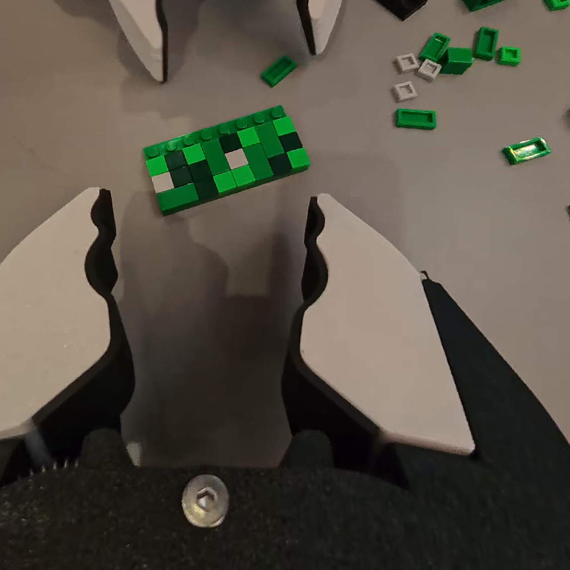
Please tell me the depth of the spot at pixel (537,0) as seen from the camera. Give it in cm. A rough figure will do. 20cm
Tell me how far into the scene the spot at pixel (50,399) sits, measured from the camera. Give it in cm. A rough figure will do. 6cm
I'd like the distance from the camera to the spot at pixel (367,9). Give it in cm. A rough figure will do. 19cm
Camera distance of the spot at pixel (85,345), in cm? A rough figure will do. 7cm
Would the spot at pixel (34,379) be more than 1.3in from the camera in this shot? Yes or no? yes
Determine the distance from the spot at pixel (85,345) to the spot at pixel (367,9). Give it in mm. 204mm
